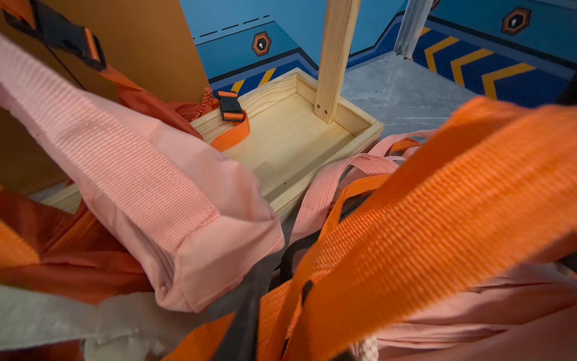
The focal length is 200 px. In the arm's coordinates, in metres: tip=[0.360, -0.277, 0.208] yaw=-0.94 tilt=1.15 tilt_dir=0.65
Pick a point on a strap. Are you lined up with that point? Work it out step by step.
Strap: at (147, 186)
Where the gripper would land if lowered straight down: (289, 326)
Gap right in the picture ≈ -0.067 m
Gap up in the picture ≈ 0.040 m
Picture right, in the arm's axes = (cos(yaw), sin(yaw)) = (cos(-0.94), sin(-0.94)) = (0.590, -0.808)
Picture up, in the arm's axes = (-sin(yaw), cos(yaw)) = (0.808, 0.590)
Move = gap right × picture right + gap up × picture up = -0.067 × (0.590, -0.808) + 0.040 × (0.808, 0.590) = (-0.007, 0.078) m
New position = tip + move = (0.360, -0.277) + (-0.007, 0.078) = (0.353, -0.199) m
Distance to move = √((-0.007)² + 0.078²) = 0.078 m
Lined up (within 0.02 m)? 0.078 ≥ 0.02, so no
